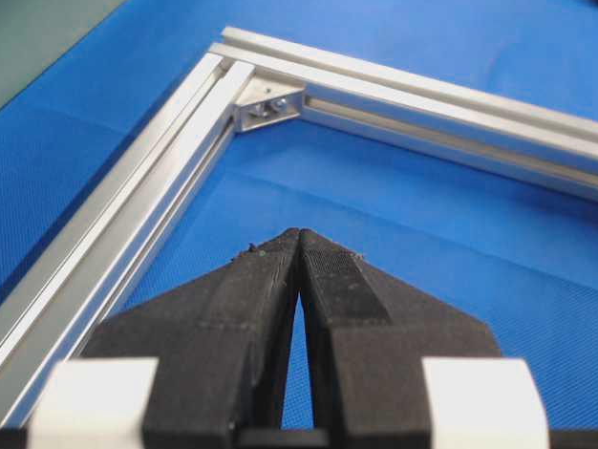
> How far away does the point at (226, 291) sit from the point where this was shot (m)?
Estimated at 0.091 m.
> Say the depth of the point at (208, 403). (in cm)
Roughly 6.3 cm.
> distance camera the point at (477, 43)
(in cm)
Depth: 42.2 cm.
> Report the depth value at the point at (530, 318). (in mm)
I'd estimate 273 mm.
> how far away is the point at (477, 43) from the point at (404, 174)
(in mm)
I get 151 mm.
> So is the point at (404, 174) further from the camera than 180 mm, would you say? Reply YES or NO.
YES
